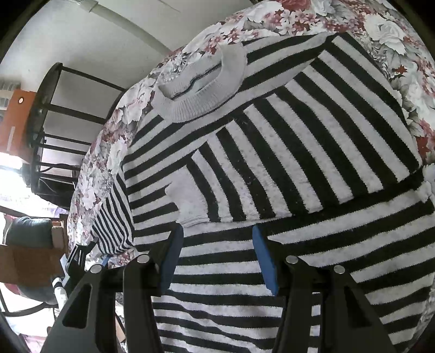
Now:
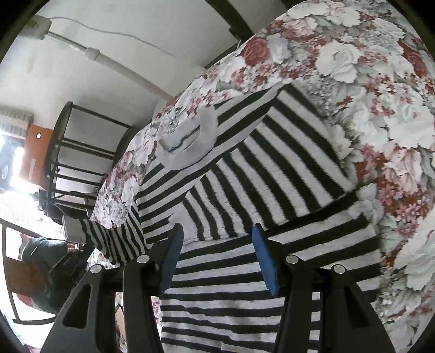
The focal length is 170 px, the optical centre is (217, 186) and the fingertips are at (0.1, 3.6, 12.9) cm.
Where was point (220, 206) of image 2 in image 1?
[248, 172]
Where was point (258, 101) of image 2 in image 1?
[302, 45]
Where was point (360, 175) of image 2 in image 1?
[421, 152]
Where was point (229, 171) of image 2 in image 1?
[262, 121]
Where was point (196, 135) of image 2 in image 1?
[215, 74]
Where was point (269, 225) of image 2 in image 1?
[325, 203]
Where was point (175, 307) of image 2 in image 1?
[171, 305]
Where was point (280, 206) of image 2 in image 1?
[342, 177]
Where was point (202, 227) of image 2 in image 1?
[216, 202]
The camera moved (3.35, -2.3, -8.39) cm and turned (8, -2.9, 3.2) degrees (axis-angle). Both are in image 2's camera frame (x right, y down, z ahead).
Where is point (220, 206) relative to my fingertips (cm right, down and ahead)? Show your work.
In image 1: (248, 172)
Lens distortion: small
Without the rotation = (248, 172) rotated by (-8, 2.9, -3.2) degrees = (257, 194)
Shift in x = 257 - 220 = 37 px
Pixels from centre = 257 - 217 = 40 px
Depth = (focal length * move right - pixels from centre * move ahead) / shift = (170 * 3.35 - 40 * (-8.39)) / 37 = (569.5 - (-335.6)) / 37 = 905.1 / 37 = 24.5 cm
Right of the camera = (x - centre x) * depth / focal length = (220 - 217) * 24.5 / 170 = 0.4 cm
Down from the camera = (y - centre y) * depth / focal length = (206 - 186) * 24.5 / 170 = 2.9 cm
Offset = (right, down, depth) - fingertips = (0.4, 2.9, 24.5) - (0.1, 3.6, 12.9) = (0.3, -0.7, 11.6) cm
Between the fingers? no
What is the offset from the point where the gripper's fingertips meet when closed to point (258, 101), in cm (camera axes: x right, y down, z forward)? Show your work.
In image 1: (302, 45)
Lens distortion: too large to triangulate
Depth by eye: about 22.5 cm
Right of the camera: about 6.2 cm
Down from the camera: about -12.8 cm
Offset = (right, down, depth) - fingertips = (6.2, -12.8, 22.5) - (0.1, 3.6, 12.9) = (6.1, -16.4, 9.6) cm
Between the fingers? no
